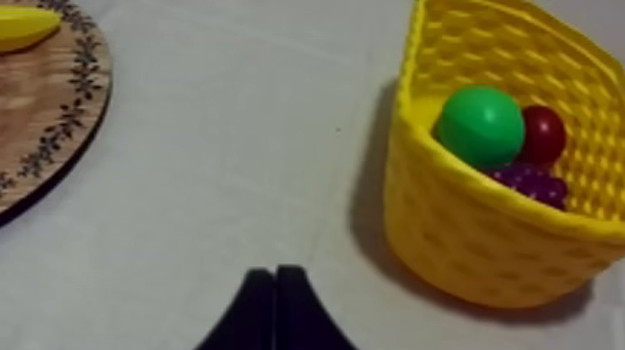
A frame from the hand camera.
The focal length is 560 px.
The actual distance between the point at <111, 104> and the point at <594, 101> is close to 35.9 centimetres.
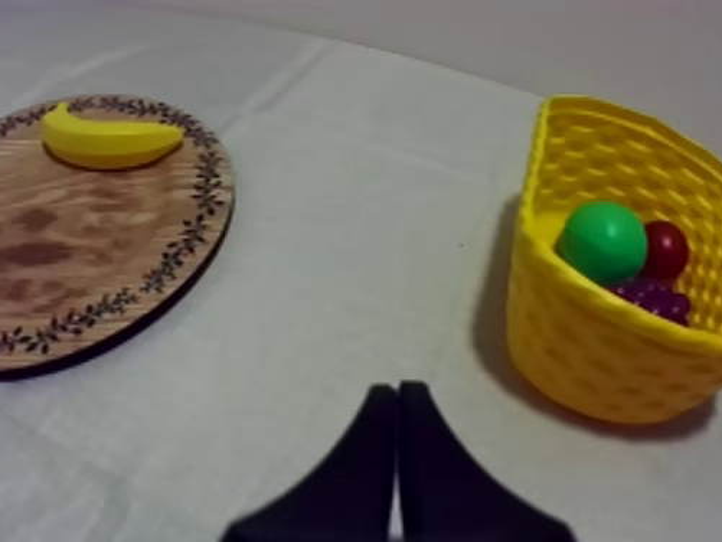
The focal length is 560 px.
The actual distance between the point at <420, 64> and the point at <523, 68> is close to 11.7 centimetres.
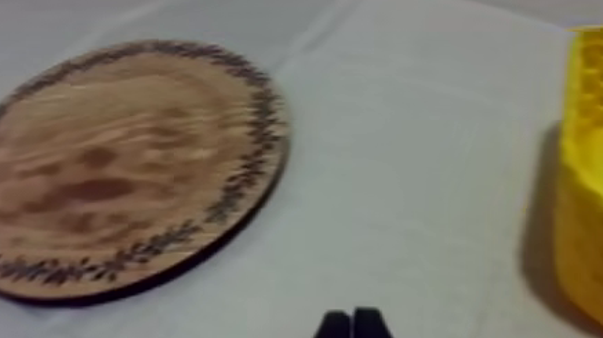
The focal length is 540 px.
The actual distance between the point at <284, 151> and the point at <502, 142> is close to 17.1 centimetres.
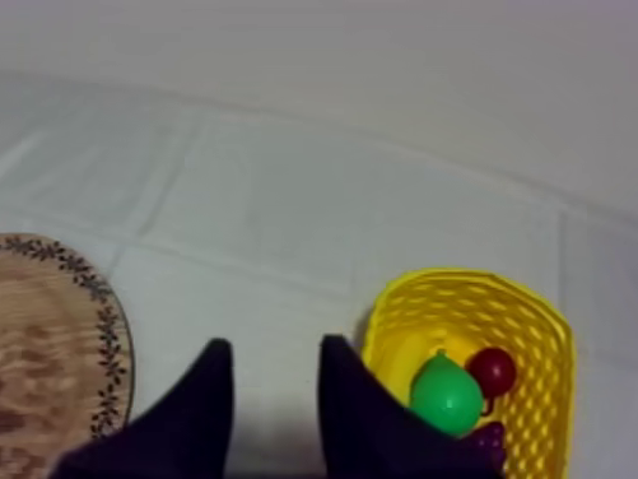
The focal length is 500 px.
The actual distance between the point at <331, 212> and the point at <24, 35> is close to 46.8 centimetres.
